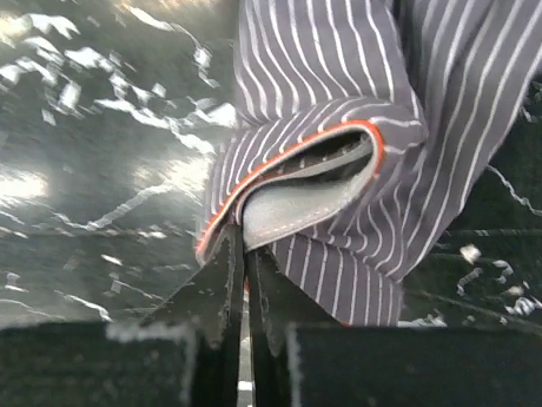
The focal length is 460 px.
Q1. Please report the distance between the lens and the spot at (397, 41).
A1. about 15.5 cm

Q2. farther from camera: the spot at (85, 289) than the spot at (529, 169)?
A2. yes

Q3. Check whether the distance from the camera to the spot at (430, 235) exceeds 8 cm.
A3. yes

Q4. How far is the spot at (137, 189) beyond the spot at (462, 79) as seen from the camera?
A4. about 5.9 cm

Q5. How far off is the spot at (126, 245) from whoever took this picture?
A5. about 22.7 cm

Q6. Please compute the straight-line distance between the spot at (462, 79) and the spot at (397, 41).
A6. about 2.7 cm

